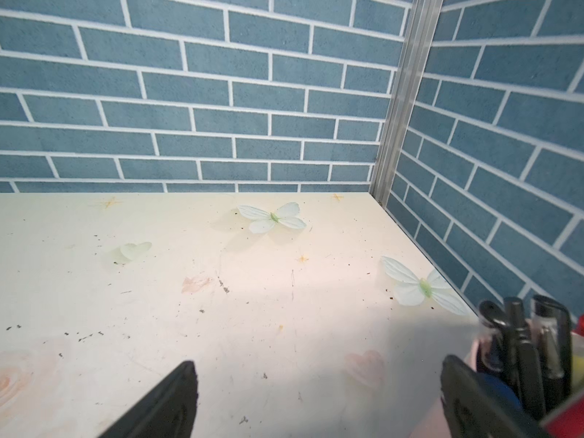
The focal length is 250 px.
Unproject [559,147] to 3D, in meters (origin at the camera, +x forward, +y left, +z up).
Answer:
(0.223, -0.264, 0.066)

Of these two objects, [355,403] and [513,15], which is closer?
[355,403]

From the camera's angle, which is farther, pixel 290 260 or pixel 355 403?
pixel 290 260

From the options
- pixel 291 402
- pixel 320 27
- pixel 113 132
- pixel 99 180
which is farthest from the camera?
pixel 99 180

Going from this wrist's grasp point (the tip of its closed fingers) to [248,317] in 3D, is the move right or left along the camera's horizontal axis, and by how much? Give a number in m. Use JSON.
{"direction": "left", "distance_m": 0.052}

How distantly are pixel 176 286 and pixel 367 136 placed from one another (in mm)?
417

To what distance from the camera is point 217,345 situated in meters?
0.230

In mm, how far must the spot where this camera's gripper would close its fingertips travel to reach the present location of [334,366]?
147

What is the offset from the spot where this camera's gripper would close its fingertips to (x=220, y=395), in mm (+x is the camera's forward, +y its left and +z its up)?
(102, 64, -77)

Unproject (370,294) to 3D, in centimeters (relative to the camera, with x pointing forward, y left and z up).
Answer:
(29.2, -9.7, -8.7)

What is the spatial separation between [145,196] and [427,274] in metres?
0.459

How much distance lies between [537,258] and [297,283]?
26.5cm

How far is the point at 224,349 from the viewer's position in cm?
22.6

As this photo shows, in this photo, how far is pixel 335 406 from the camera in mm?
191

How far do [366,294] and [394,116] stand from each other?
337 mm

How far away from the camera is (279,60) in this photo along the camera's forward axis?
16.00 inches

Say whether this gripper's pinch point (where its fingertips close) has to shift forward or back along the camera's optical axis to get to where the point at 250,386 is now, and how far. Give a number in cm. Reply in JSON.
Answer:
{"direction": "forward", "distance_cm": 10.8}

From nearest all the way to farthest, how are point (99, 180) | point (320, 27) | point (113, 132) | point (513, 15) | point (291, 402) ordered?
point (291, 402) → point (513, 15) → point (320, 27) → point (113, 132) → point (99, 180)

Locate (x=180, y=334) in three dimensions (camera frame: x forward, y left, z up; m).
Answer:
(0.237, 0.103, -0.101)

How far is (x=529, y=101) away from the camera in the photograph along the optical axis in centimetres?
24.9

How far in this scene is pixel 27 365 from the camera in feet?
0.687

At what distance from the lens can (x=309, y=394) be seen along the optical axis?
198mm

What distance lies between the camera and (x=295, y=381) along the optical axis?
0.206 meters

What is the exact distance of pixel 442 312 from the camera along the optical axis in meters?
0.274

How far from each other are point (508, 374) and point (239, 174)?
45.6 cm

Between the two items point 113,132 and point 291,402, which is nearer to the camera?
point 291,402

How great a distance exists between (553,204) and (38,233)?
60.2cm
